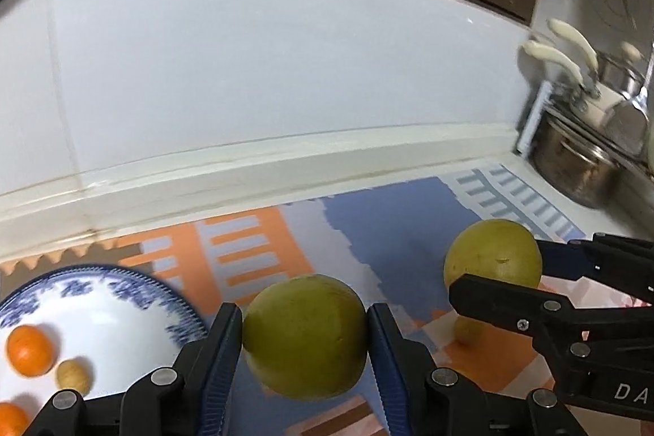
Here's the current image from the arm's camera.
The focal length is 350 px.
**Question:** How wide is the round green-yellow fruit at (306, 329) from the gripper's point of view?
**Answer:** It measures about 40 millimeters.

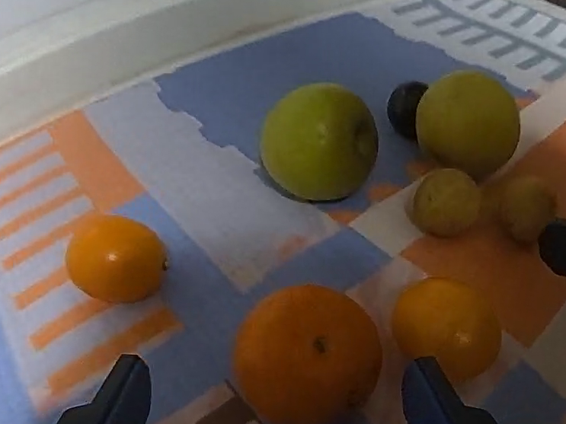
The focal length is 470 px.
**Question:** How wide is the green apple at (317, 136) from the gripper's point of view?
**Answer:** It measures about 48 millimeters.

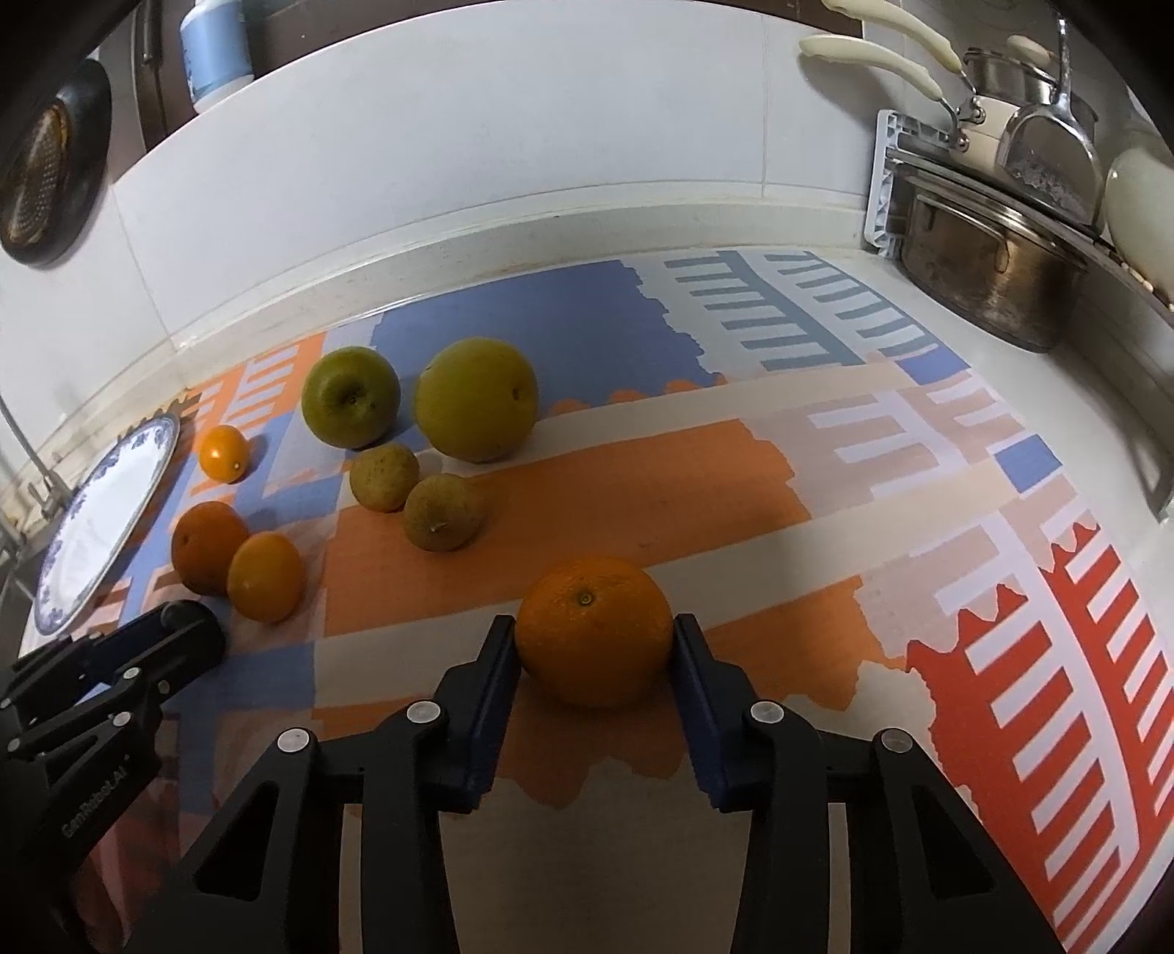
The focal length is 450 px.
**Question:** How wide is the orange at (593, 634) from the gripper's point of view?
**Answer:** It measures about 36 millimeters.

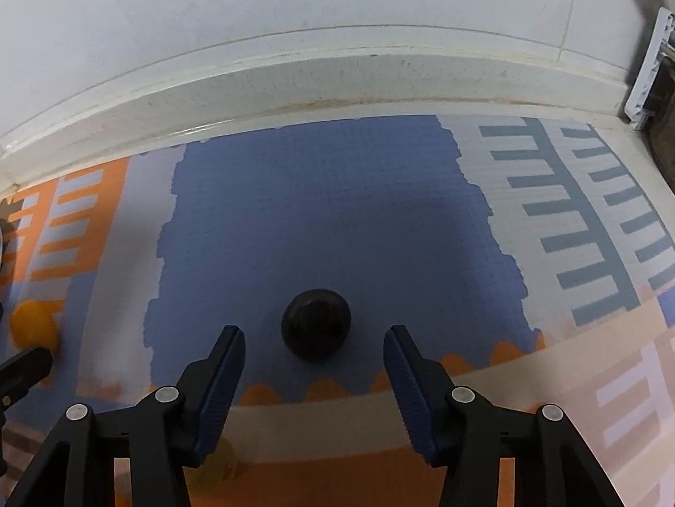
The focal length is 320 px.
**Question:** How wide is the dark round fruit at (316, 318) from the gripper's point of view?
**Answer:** It measures about 29 millimeters.

